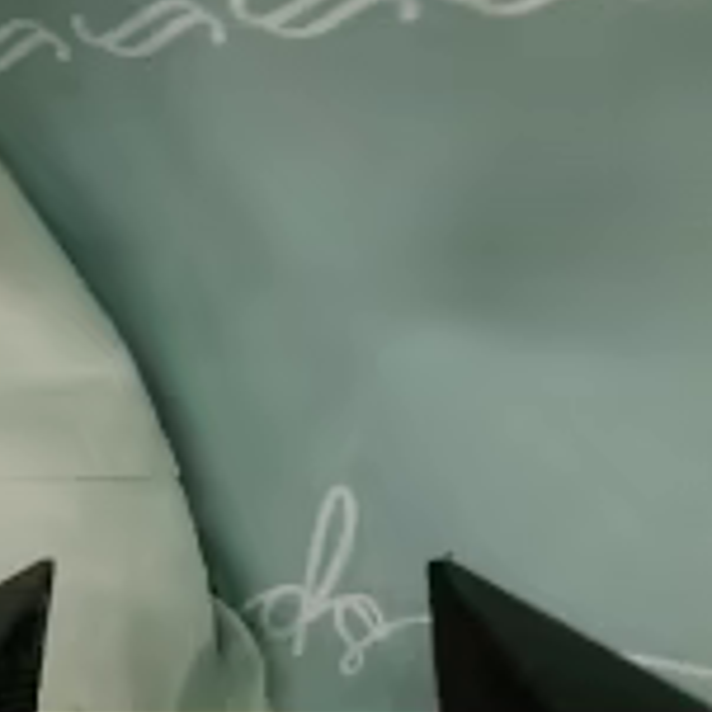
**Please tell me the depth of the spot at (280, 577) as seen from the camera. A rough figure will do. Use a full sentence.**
The distance from the camera to the spot at (280, 577) is 0.22 m.

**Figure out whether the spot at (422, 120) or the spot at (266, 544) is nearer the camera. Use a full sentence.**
Comparing how far the spot at (266, 544) and the spot at (422, 120) are from the camera, the nearer is the spot at (422, 120).

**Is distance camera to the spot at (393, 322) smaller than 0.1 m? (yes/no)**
No.

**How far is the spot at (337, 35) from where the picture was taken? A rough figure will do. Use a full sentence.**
From where the picture was taken, the spot at (337, 35) is about 0.18 m away.

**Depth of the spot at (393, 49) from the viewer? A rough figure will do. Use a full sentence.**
From where the picture was taken, the spot at (393, 49) is about 0.18 m away.

